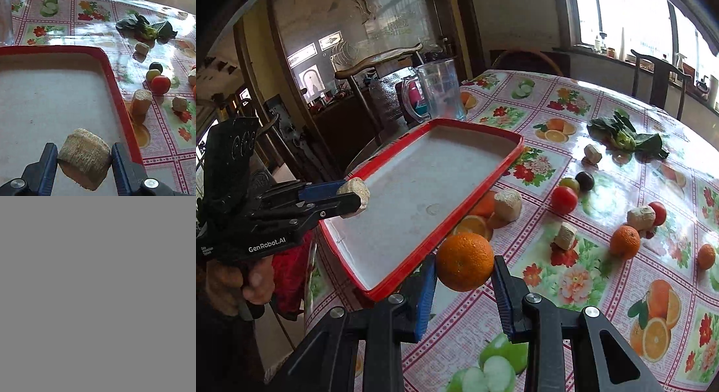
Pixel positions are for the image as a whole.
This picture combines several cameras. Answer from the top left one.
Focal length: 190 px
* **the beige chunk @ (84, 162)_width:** 3.4 centimetres
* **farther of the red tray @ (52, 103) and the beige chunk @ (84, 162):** the red tray
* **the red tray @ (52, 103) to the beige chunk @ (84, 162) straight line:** 16.4 centimetres
